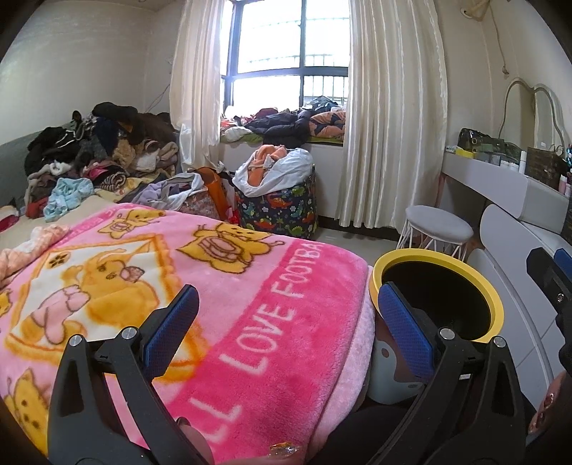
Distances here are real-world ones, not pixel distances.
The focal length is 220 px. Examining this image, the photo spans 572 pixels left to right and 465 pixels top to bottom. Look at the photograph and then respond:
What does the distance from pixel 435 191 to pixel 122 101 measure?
118.40 inches

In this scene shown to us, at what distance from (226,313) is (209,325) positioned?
0.107 feet

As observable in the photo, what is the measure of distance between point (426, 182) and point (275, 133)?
1.09 m

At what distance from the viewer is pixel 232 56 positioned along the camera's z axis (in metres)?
2.02

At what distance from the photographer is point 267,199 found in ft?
4.05

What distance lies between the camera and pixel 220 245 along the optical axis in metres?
0.43

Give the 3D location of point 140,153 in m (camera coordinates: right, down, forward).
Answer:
(-1.091, -0.554, 1.328)

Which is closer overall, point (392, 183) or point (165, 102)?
point (392, 183)

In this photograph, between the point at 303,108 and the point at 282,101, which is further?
the point at 282,101

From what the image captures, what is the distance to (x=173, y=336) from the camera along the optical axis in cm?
7.6

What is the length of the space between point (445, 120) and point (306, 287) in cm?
139.7

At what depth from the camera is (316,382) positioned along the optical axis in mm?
186

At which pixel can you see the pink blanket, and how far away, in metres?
(250, 286), 0.339 metres

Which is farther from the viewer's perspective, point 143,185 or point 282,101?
point 282,101

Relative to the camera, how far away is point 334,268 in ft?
1.28

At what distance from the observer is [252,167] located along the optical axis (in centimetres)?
126.5

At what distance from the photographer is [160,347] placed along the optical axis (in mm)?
65

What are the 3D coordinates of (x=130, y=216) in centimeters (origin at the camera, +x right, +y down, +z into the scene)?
(-50.8, -3.5, 59.2)
